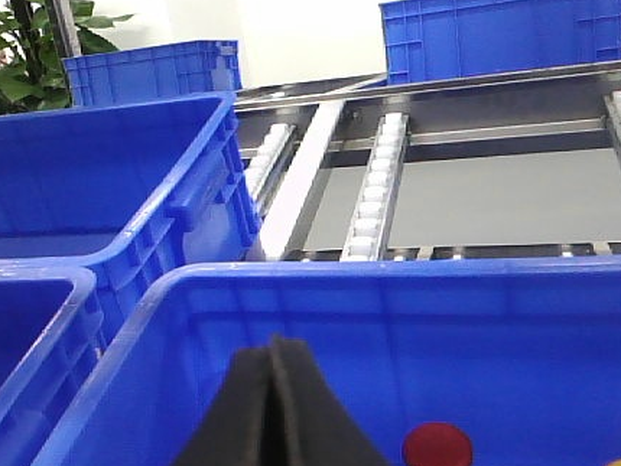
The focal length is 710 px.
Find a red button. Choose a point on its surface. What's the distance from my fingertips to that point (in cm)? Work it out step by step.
Where the fingertips would meet: pixel (275, 399), depth ≈ 11.7 cm
Red button: pixel (436, 447), depth ≈ 40.1 cm
Ahead = object depth − fingertip depth = 40.1 − 11.7 = 28.4 cm
Right of the fingertips ≈ 9.8 cm
Down from the fingertips ≈ 10.5 cm
Total distance = √(ahead² + right² + down²) = √(28.4² + 9.8² + 10.5²) = 31.8 cm
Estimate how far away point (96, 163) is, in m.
0.838
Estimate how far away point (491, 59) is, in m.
1.367
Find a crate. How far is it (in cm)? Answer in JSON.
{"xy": [552, 22], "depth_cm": 131.8}
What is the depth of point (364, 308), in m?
0.428
